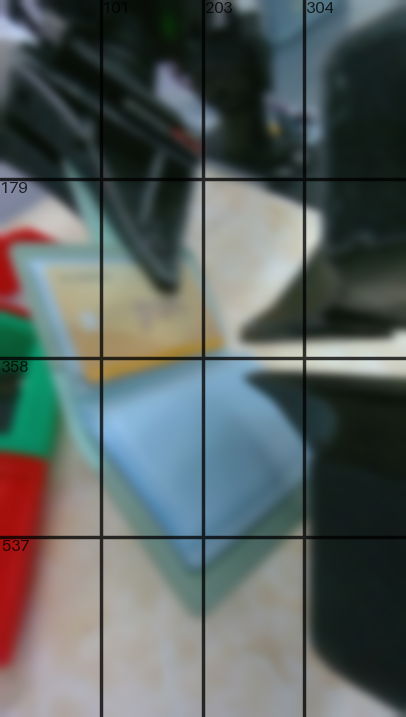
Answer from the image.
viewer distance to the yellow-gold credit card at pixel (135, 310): 6.8in.
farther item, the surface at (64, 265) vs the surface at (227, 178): The surface at (227, 178).
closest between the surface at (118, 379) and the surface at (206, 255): The surface at (118, 379).
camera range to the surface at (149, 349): 6.6in.
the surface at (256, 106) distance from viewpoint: 17.1in.
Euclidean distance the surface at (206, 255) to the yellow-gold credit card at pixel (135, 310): 9.8in.
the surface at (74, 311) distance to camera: 6.0in.
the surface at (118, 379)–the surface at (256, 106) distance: 16.8in.
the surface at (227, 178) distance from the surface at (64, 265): 15.2in.
